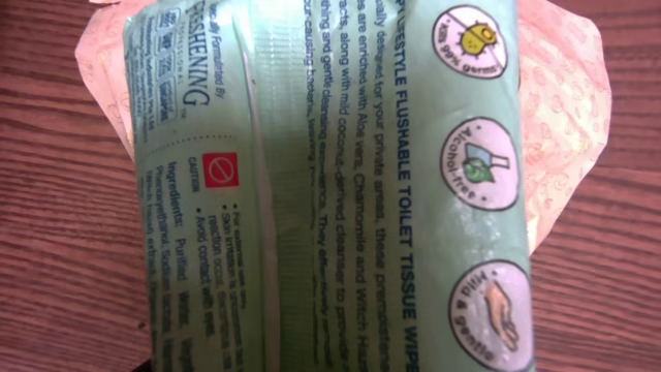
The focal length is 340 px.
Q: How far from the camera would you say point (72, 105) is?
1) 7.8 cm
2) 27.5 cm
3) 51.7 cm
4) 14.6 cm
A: 4
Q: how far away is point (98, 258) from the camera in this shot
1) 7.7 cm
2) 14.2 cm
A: 2
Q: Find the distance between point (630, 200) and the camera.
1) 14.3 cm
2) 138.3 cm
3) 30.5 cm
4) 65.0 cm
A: 1
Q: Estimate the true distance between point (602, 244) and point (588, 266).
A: 1.1 cm
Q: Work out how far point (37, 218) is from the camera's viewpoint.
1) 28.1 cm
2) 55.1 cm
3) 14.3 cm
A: 3
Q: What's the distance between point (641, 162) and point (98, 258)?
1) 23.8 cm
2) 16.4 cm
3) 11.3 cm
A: 1
